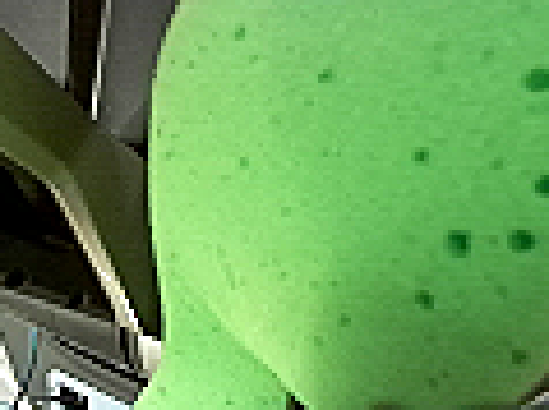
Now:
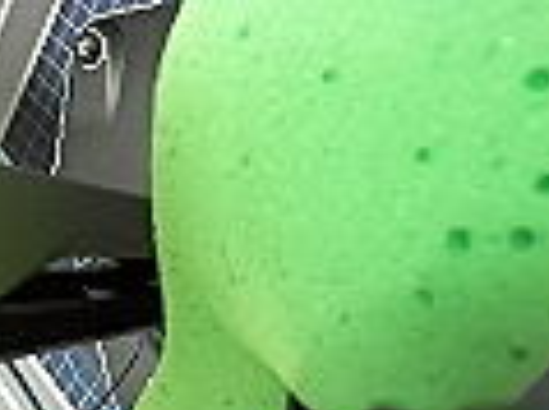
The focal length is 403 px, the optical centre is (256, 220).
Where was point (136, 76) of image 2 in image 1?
out of view
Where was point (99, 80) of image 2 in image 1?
out of view
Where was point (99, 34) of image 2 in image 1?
out of view
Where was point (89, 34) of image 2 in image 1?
out of view
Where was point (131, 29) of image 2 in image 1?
out of view
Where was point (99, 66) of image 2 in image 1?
out of view
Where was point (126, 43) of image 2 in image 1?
out of view
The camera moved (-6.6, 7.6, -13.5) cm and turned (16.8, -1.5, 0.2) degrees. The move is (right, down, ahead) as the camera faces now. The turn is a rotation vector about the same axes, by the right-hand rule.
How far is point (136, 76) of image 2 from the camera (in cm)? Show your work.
In image 1: out of view, so can't triangulate
Depth: about 53.2 cm
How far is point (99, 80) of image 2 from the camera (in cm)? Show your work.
In image 1: out of view, so can't triangulate
Depth: about 55.5 cm
